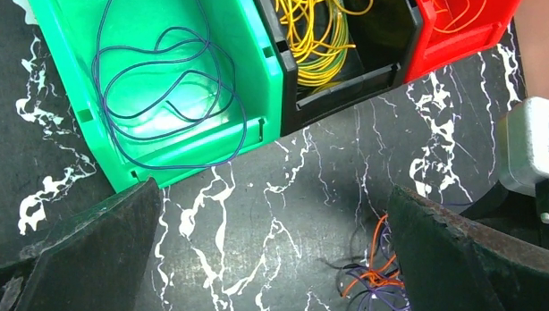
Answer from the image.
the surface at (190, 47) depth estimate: 29.9 centimetres
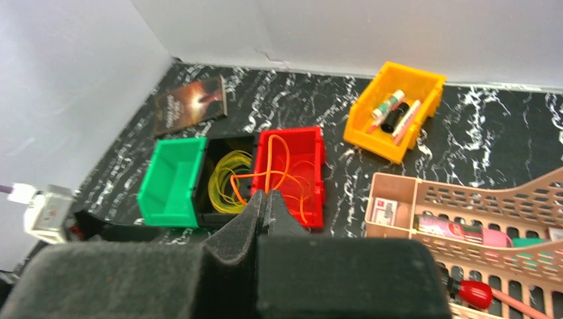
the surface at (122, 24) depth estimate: 80.1 centimetres
